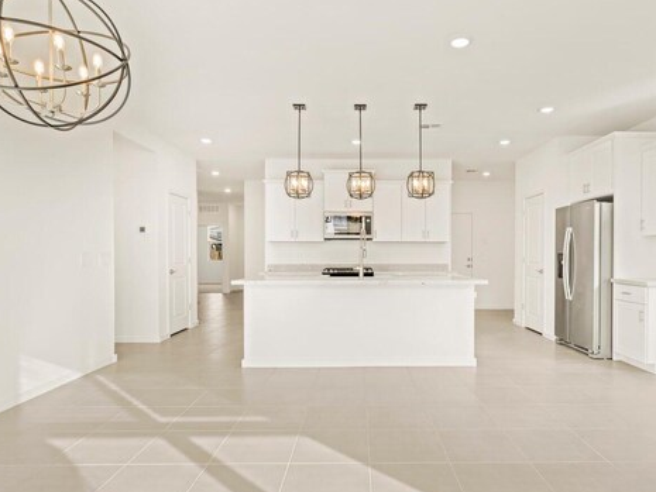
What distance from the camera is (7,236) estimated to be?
3.83m

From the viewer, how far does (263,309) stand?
5041 millimetres

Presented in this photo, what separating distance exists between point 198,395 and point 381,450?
6.20ft

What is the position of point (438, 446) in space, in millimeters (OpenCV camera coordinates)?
(697, 1265, 2845)

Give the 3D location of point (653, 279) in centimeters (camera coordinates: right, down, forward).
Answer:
(366, 38, 494)

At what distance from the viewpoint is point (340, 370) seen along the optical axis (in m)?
4.83

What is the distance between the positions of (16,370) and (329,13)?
363 centimetres

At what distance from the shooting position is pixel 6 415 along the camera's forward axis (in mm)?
3654

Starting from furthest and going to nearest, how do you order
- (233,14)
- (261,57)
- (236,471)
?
(261,57) > (233,14) > (236,471)

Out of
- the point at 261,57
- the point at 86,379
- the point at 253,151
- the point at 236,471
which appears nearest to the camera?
the point at 236,471

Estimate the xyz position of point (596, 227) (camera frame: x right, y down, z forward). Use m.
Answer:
(3.14, -0.21, 5.24)

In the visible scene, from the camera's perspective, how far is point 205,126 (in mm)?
6040

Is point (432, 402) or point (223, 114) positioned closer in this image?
point (432, 402)

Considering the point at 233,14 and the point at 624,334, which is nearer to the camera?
the point at 233,14

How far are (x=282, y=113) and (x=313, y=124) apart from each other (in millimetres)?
556

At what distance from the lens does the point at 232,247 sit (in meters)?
13.6

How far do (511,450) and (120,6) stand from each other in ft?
12.3

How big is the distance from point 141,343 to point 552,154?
6.32 metres

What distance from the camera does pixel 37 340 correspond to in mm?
4147

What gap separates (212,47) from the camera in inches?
147

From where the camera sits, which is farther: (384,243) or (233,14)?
(384,243)

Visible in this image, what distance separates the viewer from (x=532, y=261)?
7.23m

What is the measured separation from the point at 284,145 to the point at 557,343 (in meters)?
4.75
